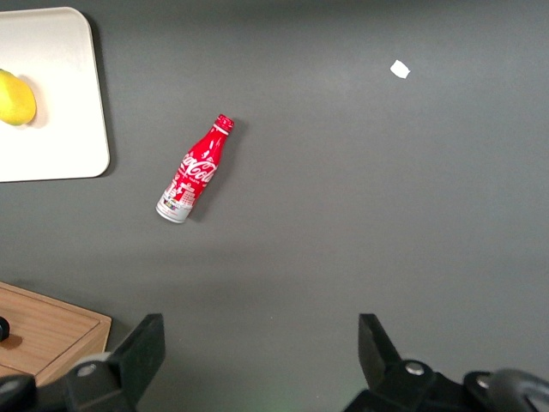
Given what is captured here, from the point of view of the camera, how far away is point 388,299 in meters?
0.58

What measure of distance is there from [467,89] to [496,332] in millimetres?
426

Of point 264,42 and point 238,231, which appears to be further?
point 238,231

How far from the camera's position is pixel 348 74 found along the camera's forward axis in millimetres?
521

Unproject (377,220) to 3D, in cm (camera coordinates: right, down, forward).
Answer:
(16.7, 2.3, 56.0)

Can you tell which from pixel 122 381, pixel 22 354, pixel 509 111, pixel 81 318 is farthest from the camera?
pixel 81 318

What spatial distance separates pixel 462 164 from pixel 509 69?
0.16 metres

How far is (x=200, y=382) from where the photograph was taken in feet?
2.07

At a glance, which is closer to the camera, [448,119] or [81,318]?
[448,119]

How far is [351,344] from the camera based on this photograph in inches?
23.71

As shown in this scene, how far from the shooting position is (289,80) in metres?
0.53

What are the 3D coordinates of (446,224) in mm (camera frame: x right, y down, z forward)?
(284, 30, 556)

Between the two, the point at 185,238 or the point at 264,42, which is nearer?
the point at 264,42

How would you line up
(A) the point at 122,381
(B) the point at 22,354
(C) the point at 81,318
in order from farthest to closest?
(C) the point at 81,318 → (B) the point at 22,354 → (A) the point at 122,381

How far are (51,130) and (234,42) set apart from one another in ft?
1.13

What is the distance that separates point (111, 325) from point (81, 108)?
15.62 inches

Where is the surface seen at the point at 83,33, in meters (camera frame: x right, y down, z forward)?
(-0.316, -0.280, 0.530)

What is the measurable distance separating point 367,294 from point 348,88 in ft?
1.16

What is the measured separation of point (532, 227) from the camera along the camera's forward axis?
0.55m

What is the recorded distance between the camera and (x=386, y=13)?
504 mm

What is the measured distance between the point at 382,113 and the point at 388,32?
123mm

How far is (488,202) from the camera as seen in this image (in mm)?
546

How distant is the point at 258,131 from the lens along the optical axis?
544mm
